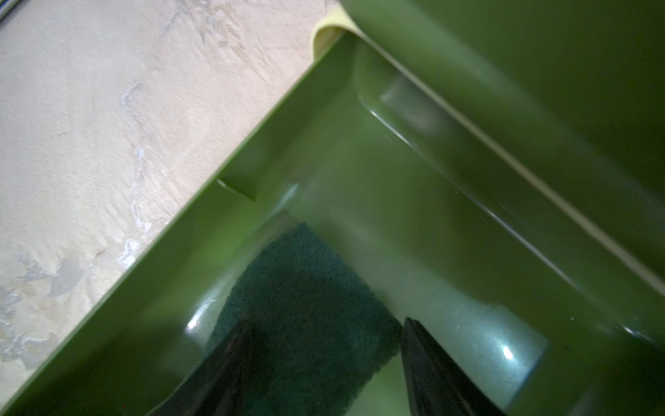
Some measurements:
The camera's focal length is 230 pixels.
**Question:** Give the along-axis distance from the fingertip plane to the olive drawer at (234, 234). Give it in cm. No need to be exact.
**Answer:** 4 centimeters.

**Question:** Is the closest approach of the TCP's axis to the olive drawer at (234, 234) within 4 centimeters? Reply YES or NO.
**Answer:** NO.

